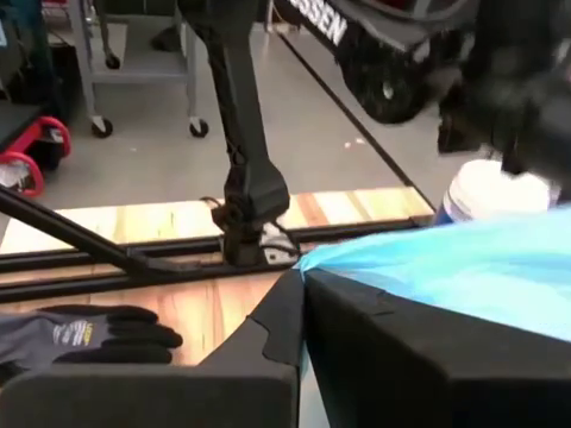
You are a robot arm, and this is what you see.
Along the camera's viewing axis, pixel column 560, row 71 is 21 cm out.
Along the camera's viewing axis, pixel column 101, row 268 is 54 cm out.
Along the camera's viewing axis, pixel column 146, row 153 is 217 cm out.
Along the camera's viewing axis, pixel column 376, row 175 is 240 cm out.
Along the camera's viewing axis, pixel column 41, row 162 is 187 cm out.
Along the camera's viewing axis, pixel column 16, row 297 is 48 cm out.
